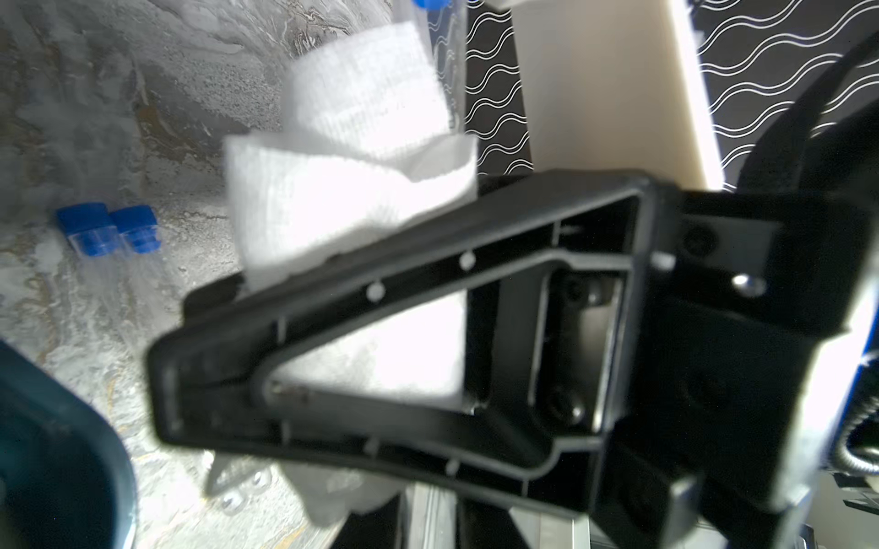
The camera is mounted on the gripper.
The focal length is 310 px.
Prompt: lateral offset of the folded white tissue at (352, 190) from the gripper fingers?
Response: From here, 0.016 m left.

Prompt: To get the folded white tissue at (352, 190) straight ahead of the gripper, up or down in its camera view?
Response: Move up in the image.

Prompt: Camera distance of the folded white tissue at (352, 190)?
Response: Its depth is about 0.059 m.

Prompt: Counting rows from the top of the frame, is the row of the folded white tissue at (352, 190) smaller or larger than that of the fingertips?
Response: The row number is smaller for the folded white tissue at (352, 190).

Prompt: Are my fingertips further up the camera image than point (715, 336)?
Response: No.

